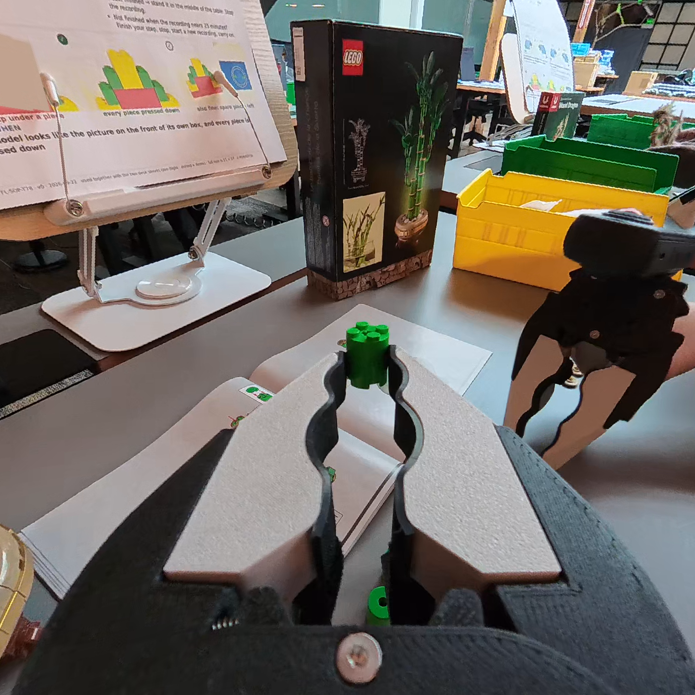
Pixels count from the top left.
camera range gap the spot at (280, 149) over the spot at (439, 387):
36.2 cm
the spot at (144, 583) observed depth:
6.1 cm
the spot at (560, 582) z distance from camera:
5.7 cm
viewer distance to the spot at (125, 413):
33.6 cm
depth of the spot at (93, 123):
34.3 cm
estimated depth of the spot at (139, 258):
216.4 cm
